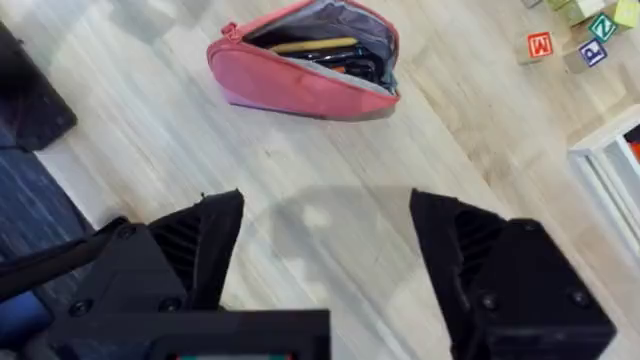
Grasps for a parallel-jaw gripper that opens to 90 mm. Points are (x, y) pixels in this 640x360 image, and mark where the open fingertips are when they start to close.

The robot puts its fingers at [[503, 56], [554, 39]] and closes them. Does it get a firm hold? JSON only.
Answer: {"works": true}

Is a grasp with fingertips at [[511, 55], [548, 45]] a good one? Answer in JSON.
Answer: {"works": true}

